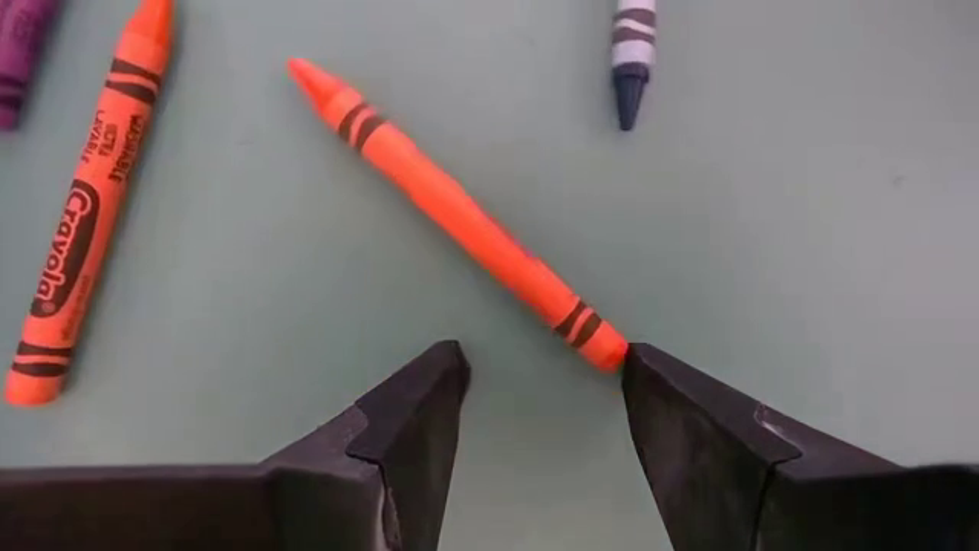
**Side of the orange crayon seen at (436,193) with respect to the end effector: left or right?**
left

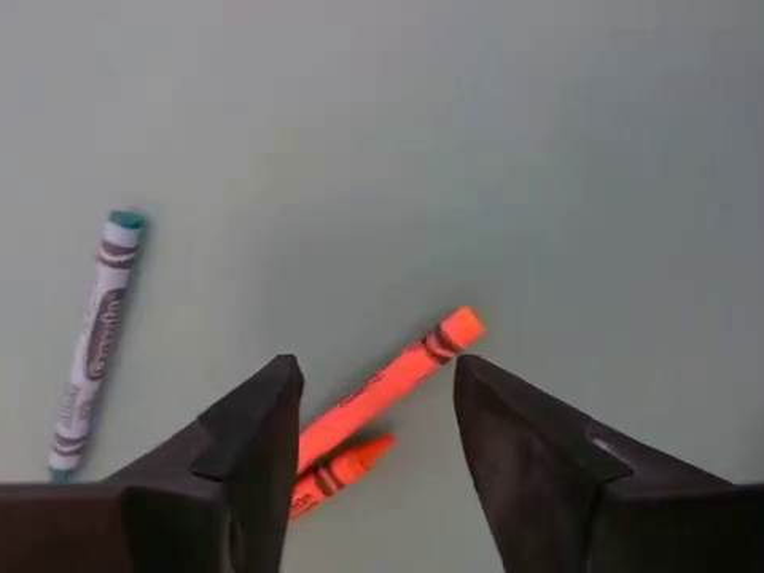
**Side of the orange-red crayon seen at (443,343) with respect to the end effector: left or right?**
right

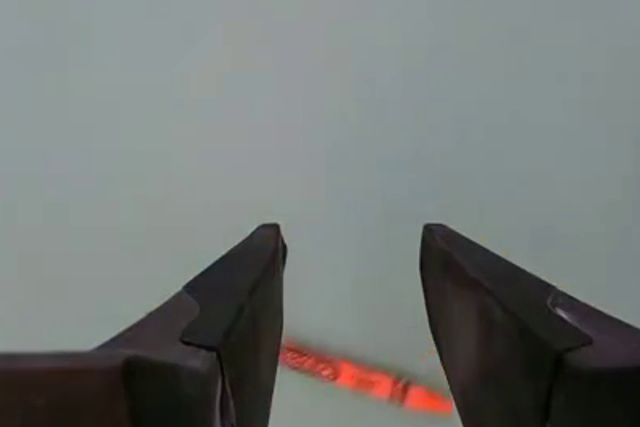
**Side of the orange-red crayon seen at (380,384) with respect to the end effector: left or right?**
right

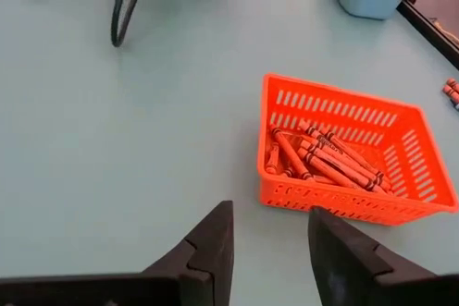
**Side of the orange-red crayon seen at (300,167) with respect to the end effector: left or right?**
right

